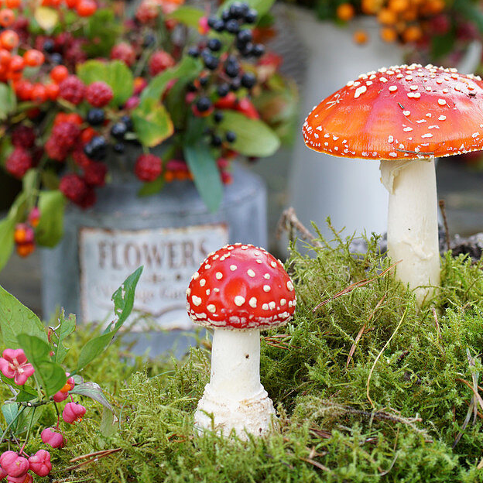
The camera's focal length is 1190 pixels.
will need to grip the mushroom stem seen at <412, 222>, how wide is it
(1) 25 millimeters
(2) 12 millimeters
(1)
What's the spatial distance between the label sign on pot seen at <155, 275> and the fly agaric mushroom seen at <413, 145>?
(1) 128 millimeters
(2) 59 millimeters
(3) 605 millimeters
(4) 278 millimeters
(4)
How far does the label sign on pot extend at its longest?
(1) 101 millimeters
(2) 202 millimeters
(1)
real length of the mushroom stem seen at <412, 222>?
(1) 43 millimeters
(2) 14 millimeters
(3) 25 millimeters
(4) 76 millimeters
(4)
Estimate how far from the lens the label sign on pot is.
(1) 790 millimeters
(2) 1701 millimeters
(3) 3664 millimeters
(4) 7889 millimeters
(1)
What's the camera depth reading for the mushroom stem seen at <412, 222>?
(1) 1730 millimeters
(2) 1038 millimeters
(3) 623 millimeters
(3)
